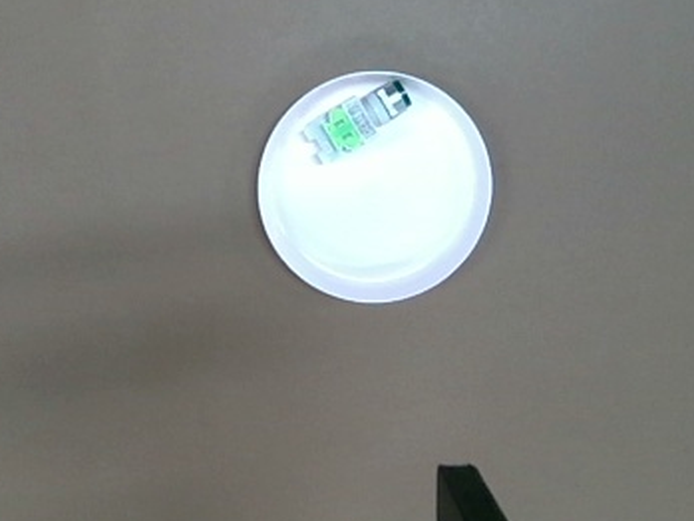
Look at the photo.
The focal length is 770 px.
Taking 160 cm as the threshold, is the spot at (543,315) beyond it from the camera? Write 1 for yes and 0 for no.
0

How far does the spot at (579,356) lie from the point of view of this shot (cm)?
roughly 67.3 cm

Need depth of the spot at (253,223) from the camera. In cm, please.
roughly 62.9 cm

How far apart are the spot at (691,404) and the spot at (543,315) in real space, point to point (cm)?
roughly 14.8 cm

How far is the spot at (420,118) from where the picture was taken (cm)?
roughly 61.6 cm

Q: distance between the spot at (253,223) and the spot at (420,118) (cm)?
roughly 15.9 cm

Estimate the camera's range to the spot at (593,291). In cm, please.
roughly 66.2 cm

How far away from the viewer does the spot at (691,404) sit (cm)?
roughly 68.9 cm

